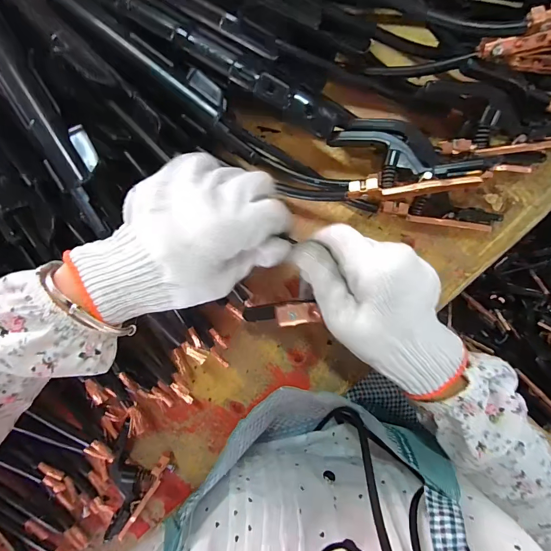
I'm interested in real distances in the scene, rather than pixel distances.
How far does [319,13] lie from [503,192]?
0.714 ft

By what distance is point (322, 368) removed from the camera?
1.100 feet

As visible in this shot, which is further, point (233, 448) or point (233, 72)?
point (233, 72)

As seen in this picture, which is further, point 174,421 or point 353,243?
point 174,421

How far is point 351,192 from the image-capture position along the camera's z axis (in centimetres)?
28.2

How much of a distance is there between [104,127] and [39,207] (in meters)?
0.077

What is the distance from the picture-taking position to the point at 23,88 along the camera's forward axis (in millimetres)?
237

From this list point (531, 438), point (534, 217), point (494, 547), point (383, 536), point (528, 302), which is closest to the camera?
point (383, 536)

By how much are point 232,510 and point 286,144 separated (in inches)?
11.74

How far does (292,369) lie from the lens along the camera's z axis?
0.336 metres

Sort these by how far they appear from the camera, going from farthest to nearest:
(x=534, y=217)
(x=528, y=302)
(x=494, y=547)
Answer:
(x=528, y=302), (x=534, y=217), (x=494, y=547)

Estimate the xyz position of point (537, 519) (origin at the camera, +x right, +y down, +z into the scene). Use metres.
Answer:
(0.188, 0.175, 0.253)

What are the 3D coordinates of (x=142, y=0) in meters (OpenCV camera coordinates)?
(-0.106, -0.217, 0.278)

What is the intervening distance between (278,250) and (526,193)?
24.4 centimetres

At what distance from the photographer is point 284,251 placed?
23.9cm

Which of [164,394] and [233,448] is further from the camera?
[164,394]

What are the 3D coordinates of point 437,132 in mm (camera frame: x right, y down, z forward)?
(147, -129, 325)

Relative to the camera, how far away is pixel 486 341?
559 mm

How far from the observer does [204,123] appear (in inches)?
11.28

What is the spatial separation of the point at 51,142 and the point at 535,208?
397 mm

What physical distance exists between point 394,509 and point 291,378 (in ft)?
0.440

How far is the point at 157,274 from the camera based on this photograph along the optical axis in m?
0.210

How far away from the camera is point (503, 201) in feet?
1.057
